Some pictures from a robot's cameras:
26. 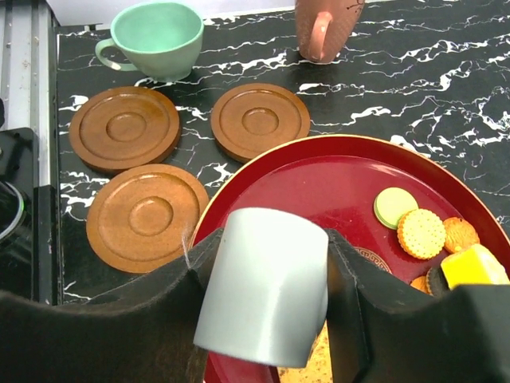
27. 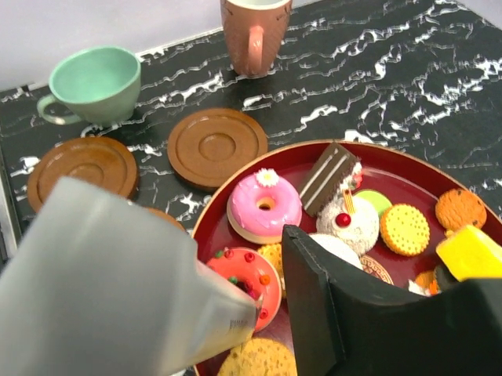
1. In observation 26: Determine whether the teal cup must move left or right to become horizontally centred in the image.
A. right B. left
A
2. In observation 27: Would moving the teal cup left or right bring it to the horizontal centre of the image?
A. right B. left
A
